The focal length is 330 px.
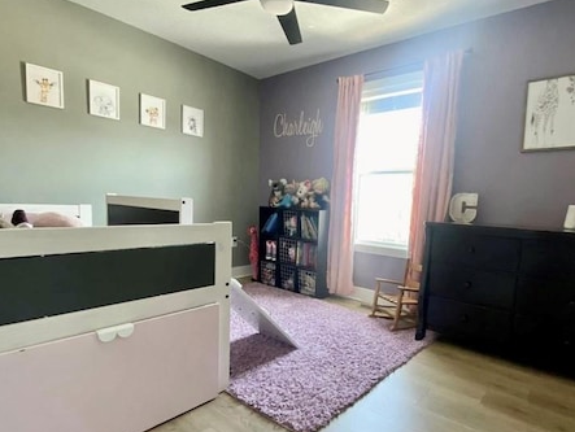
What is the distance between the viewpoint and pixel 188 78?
3614 mm

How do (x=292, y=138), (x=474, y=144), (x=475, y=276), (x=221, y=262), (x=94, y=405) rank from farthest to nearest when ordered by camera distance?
(x=292, y=138) > (x=474, y=144) > (x=475, y=276) > (x=221, y=262) > (x=94, y=405)

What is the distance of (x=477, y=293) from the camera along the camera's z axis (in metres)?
1.94

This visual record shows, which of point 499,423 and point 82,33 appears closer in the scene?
point 499,423

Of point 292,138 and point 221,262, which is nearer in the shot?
point 221,262

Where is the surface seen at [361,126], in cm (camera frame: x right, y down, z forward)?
(75, -86, 321)

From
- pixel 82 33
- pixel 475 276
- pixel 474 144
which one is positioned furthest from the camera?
pixel 82 33

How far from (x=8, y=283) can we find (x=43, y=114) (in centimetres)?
221

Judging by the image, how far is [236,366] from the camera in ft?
6.16

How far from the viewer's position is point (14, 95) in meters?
2.73

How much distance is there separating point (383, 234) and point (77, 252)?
254 cm

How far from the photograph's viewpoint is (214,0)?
2.14 m

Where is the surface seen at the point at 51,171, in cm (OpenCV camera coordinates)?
(-181, -32, 288)

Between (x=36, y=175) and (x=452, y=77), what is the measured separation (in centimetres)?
331

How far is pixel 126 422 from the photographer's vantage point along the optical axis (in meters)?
1.32

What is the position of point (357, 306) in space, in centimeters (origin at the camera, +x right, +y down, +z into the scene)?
(70, 89, 303)

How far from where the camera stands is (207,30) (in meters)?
3.14

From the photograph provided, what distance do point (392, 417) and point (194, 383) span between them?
928mm

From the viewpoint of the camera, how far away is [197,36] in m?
3.29

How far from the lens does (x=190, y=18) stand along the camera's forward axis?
2.95 m

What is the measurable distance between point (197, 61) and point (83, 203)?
5.93 ft

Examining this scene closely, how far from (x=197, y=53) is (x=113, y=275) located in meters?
3.03
